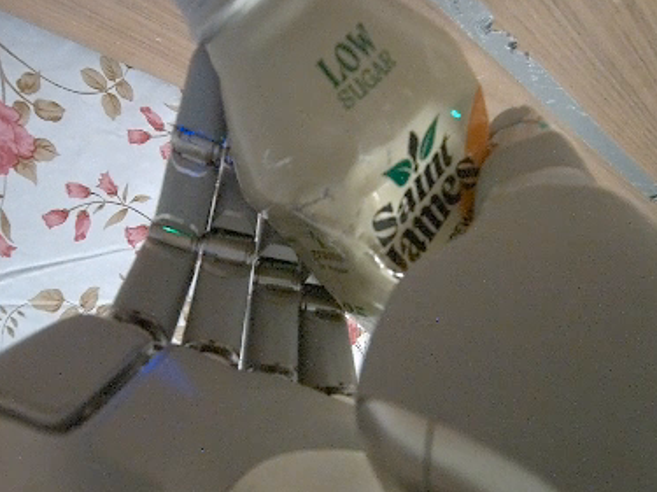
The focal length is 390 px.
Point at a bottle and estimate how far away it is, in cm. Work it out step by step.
Pixel: (340, 111)
Edge pixels: (232, 147), (465, 60)
Apparent size = sqrt((465 - 232)**2 + (147 - 60)**2) = 249 px
True size ~ 5.7 cm
Distance from the camera = focal length * true size / apparent size = 390 * 5.7 / 249 = 8.9 cm
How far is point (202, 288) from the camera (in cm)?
10.5
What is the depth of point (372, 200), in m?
0.090
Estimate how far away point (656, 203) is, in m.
0.445
